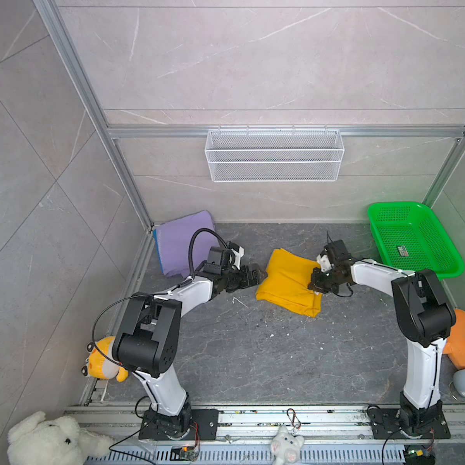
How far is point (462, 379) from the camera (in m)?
0.76
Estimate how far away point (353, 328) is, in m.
0.93
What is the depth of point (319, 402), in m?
0.80
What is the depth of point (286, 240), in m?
1.17
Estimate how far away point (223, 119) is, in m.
0.92
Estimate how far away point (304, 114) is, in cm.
90.6
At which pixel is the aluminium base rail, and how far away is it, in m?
(236, 424), 0.762 m
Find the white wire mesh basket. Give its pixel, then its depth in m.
(229, 159), 0.900 m
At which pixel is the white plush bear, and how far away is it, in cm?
(35, 439), 55.7 cm
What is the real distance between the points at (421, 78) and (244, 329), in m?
0.94
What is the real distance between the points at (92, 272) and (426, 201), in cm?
125.5
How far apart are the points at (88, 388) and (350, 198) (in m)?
1.13
